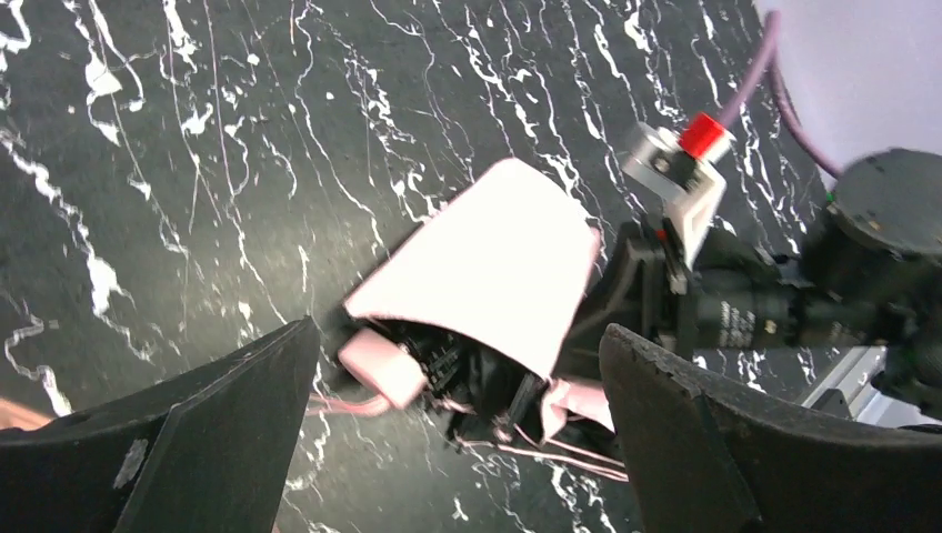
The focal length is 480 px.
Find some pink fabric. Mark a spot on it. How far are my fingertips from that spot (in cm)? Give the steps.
Where the fingertips would meet: pixel (454, 328), depth ≈ 14.9 cm
Pink fabric: pixel (485, 274), depth ≈ 26.0 cm
Forward = object depth − fingertip depth = 26.0 − 14.9 = 11.1 cm
Right of the fingertips ≈ 1.5 cm
Down from the fingertips ≈ -1.6 cm
Total distance = √(forward² + right² + down²) = √(11.1² + 1.5² + (-1.6)²) = 11.3 cm
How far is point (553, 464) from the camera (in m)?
0.349
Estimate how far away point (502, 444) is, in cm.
33.0
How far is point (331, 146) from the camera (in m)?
0.308
